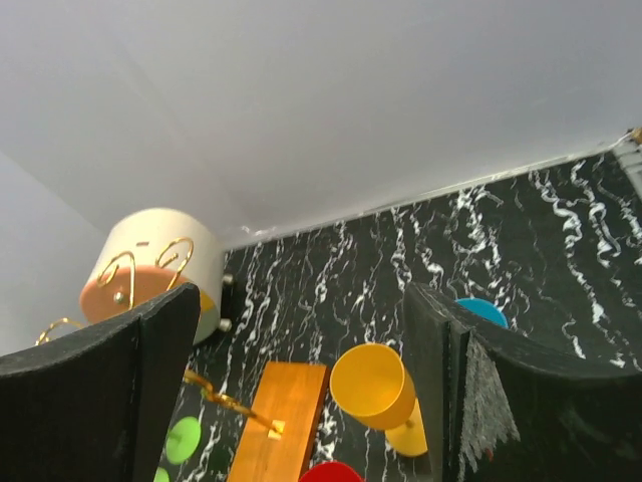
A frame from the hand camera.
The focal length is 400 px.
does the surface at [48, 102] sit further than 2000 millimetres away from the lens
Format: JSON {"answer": false}
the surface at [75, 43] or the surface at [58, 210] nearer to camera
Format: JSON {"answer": "surface at [75, 43]"}
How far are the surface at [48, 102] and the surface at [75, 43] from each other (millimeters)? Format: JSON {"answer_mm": 158}
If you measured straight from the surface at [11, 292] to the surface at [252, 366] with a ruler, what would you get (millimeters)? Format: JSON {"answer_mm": 536}
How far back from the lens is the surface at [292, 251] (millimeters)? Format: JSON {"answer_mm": 873}
